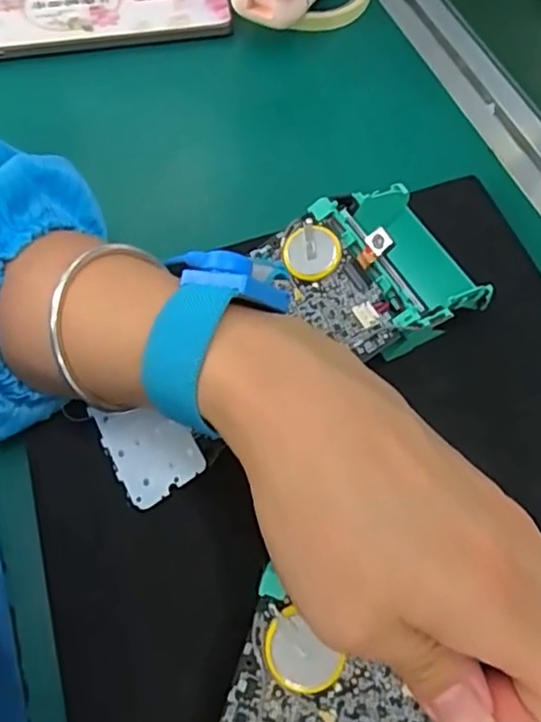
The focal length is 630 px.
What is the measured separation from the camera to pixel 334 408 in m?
0.180

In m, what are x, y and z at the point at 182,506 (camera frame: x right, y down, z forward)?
(-0.034, 0.056, 0.258)

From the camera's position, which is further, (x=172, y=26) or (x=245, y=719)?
(x=172, y=26)

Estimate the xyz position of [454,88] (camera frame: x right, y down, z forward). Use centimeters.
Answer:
(11.8, -17.4, 37.9)

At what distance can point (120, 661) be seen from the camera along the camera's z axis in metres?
0.268

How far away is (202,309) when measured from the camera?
19.3 centimetres

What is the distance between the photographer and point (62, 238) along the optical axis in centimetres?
22.8

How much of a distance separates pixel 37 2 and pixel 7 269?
26.4cm

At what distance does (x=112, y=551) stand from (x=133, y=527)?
0.043 feet

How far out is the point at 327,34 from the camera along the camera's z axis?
386mm

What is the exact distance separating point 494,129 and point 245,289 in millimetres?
276

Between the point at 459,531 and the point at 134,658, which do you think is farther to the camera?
the point at 134,658

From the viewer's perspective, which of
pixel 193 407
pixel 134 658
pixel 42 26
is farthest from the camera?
pixel 42 26

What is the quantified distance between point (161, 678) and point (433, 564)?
5.88 inches

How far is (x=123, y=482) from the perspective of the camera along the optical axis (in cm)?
26.1

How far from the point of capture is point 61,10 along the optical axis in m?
0.376

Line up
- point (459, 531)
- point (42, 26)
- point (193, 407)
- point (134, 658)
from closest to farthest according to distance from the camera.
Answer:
1. point (459, 531)
2. point (193, 407)
3. point (134, 658)
4. point (42, 26)

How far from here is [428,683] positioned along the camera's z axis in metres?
0.185

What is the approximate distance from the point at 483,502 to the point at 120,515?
5.80 inches

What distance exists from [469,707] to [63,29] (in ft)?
1.300

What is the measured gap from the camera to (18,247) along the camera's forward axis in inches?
8.62

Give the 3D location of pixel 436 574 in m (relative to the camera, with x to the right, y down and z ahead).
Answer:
(0.041, 0.052, 0.163)
